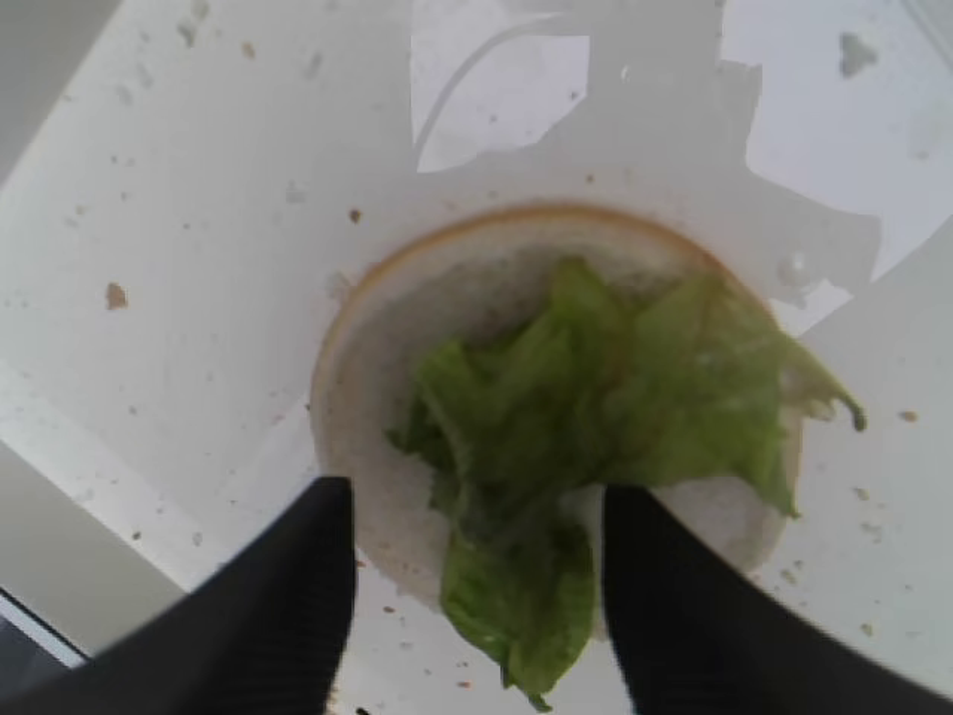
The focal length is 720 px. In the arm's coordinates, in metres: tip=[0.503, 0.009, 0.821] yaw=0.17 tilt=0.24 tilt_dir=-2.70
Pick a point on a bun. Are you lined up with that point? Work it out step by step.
Bun: pixel (374, 386)
Spot straight below the gripper: (479, 536)
Error right in the picture ≈ -0.027 m
Error up in the picture ≈ 0.011 m
Picture right, in the arm's axes = (cos(yaw), sin(yaw)) = (cos(0.17), sin(0.17)) = (0.986, 0.169)
Picture up, in the arm's axes = (-sin(yaw), cos(yaw)) = (-0.169, 0.986)
Move = error right · picture right + error up · picture up = -0.027 · (0.986, 0.169) + 0.011 · (-0.169, 0.986) = (-0.028, 0.006) m
Target = tip + move = (0.503, 0.009) + (-0.028, 0.006) = (0.475, 0.015) m
Length of the move = √((-0.028)² + 0.006²) = 0.029 m
Lined up (within 0.02 m)? 0.029 ≥ 0.02, so no
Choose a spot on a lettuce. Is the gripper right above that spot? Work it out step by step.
Lettuce: pixel (597, 434)
Spot straight below the gripper: (479, 536)
Error right in the picture ≈ 0.018 m
Error up in the picture ≈ 0.019 m
Picture right, in the arm's axes = (cos(yaw), sin(yaw)) = (cos(0.17), sin(0.17)) = (0.986, 0.169)
Picture up, in the arm's axes = (-sin(yaw), cos(yaw)) = (-0.169, 0.986)
Move = error right · picture right + error up · picture up = 0.018 · (0.986, 0.169) + 0.019 · (-0.169, 0.986) = (0.015, 0.022) m
Target = tip + move = (0.503, 0.009) + (0.015, 0.022) = (0.518, 0.031) m
Length of the move = √(0.015² + 0.022²) = 0.027 m
Lined up (within 0.02 m)? 0.027 ≥ 0.02, so no
